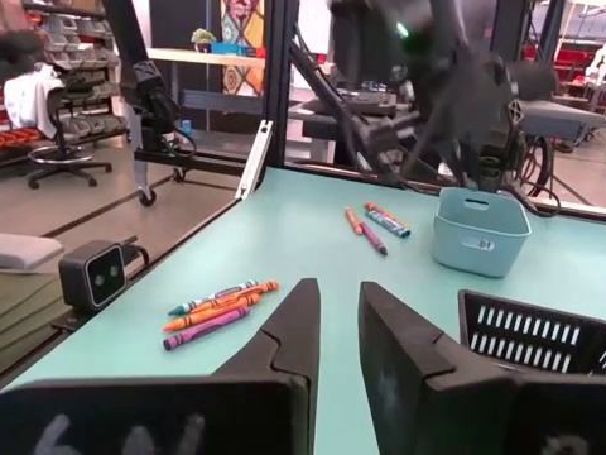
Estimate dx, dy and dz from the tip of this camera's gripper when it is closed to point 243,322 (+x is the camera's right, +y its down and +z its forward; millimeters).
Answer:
(-62, 63, 243)

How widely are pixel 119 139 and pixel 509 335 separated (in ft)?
13.021

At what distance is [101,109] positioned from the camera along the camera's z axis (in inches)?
136.02

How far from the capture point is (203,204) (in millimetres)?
2796

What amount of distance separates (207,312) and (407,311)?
29.2cm

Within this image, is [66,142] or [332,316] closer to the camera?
[332,316]

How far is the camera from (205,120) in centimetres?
327.5

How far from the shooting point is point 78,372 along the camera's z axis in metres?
0.280

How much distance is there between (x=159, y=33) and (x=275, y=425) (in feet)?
11.518

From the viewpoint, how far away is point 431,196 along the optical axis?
2.301 ft

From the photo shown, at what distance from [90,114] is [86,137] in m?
0.261

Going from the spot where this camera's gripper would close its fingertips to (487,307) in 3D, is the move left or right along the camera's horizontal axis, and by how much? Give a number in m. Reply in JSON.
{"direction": "right", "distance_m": 0.137}

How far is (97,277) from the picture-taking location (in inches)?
13.14

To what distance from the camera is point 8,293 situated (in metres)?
0.661

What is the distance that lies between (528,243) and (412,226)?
163mm

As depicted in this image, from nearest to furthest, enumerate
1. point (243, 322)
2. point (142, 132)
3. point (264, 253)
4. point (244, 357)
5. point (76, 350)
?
point (244, 357), point (76, 350), point (243, 322), point (264, 253), point (142, 132)

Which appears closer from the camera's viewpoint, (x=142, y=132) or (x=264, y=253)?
(x=264, y=253)

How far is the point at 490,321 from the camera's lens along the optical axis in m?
0.326

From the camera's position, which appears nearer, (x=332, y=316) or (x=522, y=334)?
(x=522, y=334)

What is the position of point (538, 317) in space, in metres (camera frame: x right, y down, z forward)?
(0.183, 0.070, 0.315)

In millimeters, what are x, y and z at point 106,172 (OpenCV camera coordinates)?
(-1551, -434, 3206)

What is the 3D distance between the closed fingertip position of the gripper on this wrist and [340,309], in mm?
281

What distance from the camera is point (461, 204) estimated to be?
1.888 feet

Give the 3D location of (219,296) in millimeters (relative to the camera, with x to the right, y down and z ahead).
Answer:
(-77, 63, 375)

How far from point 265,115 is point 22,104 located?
300.1 centimetres

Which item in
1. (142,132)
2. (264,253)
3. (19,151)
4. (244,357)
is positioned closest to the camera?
(244,357)

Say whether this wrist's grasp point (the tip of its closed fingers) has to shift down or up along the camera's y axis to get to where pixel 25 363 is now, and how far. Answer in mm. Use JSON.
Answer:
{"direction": "down", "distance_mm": 76}
